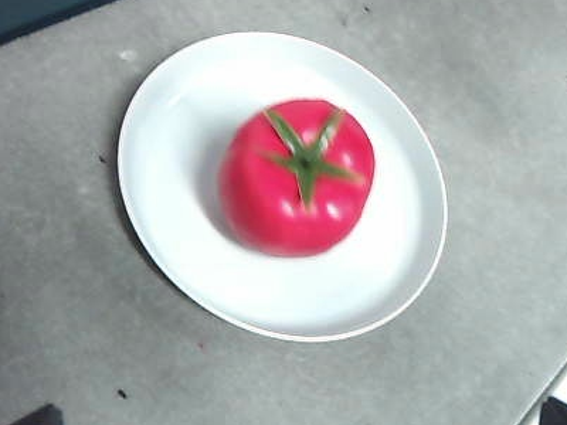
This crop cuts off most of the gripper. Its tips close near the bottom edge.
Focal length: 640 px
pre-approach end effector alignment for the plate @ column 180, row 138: Left: 6.9 cm; up: 1.2 cm
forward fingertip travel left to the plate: 25.1 cm
